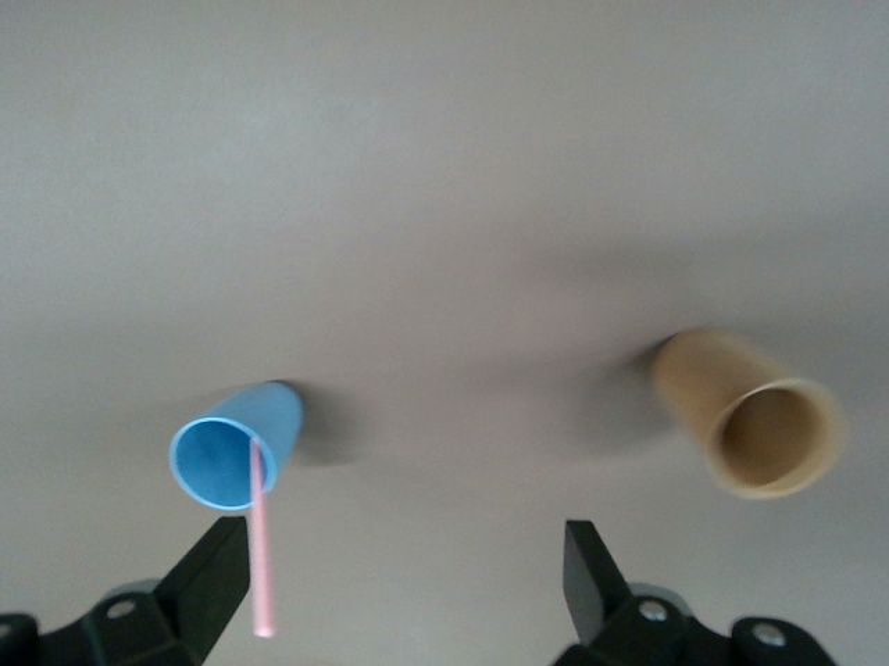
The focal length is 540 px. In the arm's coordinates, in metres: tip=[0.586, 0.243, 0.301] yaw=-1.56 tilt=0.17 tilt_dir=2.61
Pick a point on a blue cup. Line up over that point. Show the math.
Blue cup: pixel (211, 447)
Going straight down, the gripper lands at: (463, 312)
Offset right in the image ≈ -0.201 m
Offset up in the image ≈ -0.100 m
Image right, in the arm's axes = (cos(yaw), sin(yaw)) = (cos(-1.56), sin(-1.56)) = (0.011, -1.000)
Image up, in the arm's axes = (-sin(yaw), cos(yaw)) = (1.000, 0.011)
Move = offset right × image right + offset up × image up = -0.201 × (0.011, -1.000) + (-0.100) × (1.000, 0.011) = (-0.102, 0.200) m
Goal = tip + move = (0.586, 0.243) + (-0.102, 0.200) = (0.484, 0.443) m
Length of the move = √((-0.102)² + 0.200²) = 0.225 m
Lined up to begin with (within 0.02 m)? 0.225 ≥ 0.02, so no
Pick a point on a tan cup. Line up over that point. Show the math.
Tan cup: pixel (767, 426)
Going straight down, the gripper lands at: (463, 312)
Offset right in the image ≈ 0.232 m
Offset up in the image ≈ -0.073 m
Image right, in the arm's axes = (cos(yaw), sin(yaw)) = (cos(-1.56), sin(-1.56)) = (0.011, -1.000)
Image up, in the arm's axes = (-sin(yaw), cos(yaw)) = (1.000, 0.011)
Move = offset right × image right + offset up × image up = 0.232 × (0.011, -1.000) + (-0.073) × (1.000, 0.011) = (-0.070, -0.233) m
Goal = tip + move = (0.586, 0.243) + (-0.070, -0.233) = (0.516, 0.010) m
Length of the move = √((-0.070)² + (-0.233)²) = 0.243 m
Lined up to begin with (within 0.02 m)? 0.243 ≥ 0.02, so no
